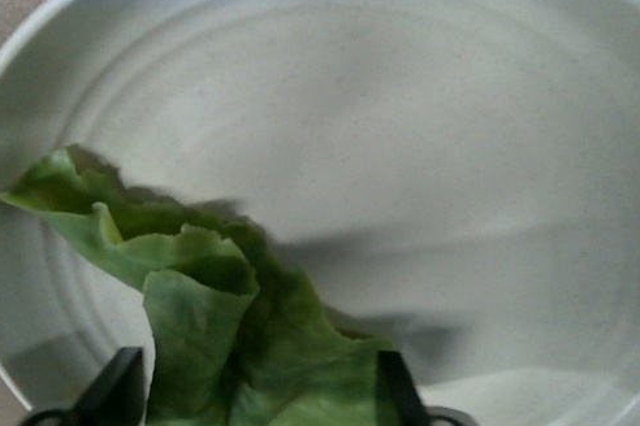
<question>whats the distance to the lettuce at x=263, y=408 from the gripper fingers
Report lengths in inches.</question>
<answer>That's about 0.6 inches.</answer>
